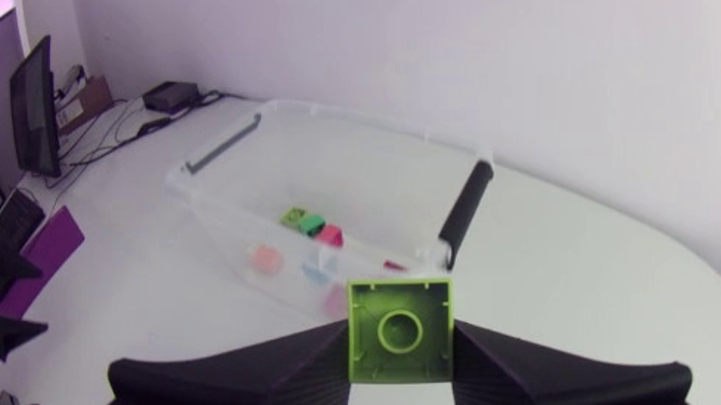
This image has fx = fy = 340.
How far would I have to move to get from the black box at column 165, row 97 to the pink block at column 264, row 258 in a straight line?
34.0 in
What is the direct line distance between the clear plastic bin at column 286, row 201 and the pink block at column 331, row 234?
4.9 in
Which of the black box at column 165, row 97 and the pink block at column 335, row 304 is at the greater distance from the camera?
the black box
